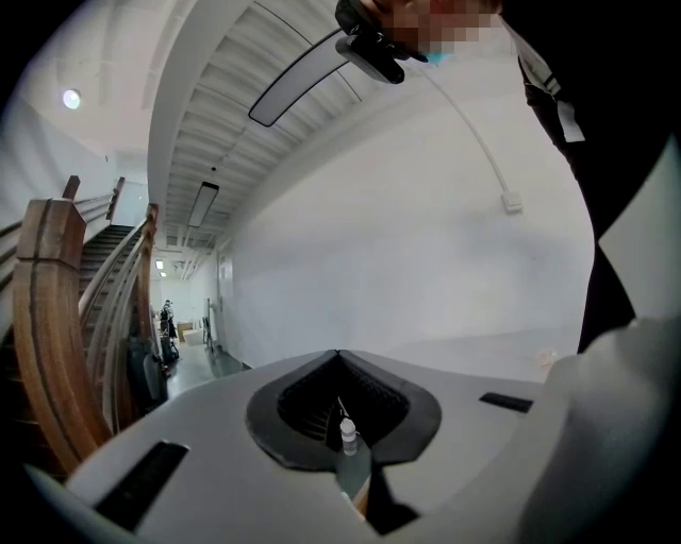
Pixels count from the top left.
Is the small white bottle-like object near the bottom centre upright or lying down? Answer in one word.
Upright
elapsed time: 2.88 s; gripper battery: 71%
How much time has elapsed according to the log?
The elapsed time is 2.88 s.
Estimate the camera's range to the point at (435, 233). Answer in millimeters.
686 millimeters.
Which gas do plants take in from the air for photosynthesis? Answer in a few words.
Carbon dioxide
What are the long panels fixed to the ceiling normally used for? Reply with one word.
Lighting
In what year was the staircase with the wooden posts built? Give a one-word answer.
Unknown
